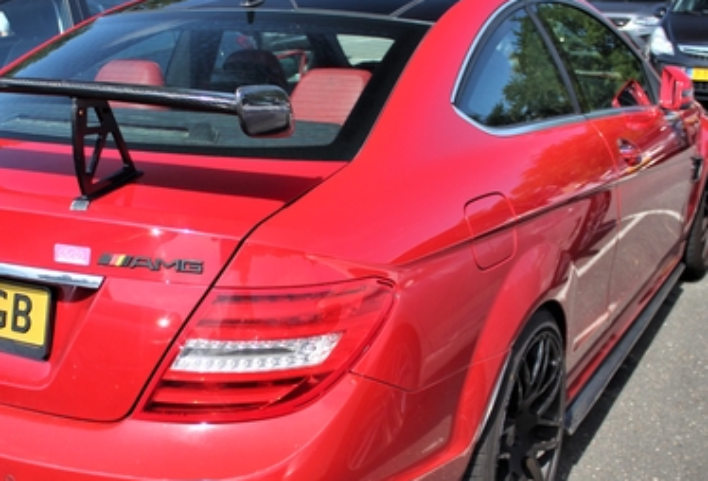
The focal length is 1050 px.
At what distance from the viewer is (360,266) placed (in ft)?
6.95

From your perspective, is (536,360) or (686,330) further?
(686,330)

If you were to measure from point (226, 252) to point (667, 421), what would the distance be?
248cm

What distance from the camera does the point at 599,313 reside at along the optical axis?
3.51 metres

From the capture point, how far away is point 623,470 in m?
3.59

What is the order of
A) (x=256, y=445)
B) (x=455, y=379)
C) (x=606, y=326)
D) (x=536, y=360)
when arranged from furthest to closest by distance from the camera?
(x=606, y=326) → (x=536, y=360) → (x=455, y=379) → (x=256, y=445)

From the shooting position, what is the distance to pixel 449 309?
7.68 feet

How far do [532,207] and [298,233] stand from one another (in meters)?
0.91

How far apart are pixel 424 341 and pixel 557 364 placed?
0.95m

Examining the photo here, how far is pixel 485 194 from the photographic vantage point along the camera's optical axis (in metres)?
2.61

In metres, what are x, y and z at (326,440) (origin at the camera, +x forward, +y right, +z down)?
(2.04, -0.05, 0.39)

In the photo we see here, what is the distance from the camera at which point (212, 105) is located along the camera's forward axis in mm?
2005

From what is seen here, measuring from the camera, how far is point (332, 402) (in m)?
2.05

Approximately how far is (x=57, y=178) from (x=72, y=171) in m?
0.05

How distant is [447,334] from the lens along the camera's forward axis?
233cm

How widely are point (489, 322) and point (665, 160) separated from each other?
1936 millimetres

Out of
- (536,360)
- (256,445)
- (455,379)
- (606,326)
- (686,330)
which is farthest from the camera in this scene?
(686,330)

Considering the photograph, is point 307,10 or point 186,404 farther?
point 307,10

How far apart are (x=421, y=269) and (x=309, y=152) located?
395mm

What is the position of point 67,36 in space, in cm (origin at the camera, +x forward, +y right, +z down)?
(338, -93, -66)

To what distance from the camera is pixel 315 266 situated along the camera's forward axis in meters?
2.07

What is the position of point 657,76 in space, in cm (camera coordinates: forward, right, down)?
(469, 130, -70)

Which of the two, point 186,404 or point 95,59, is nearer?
point 186,404
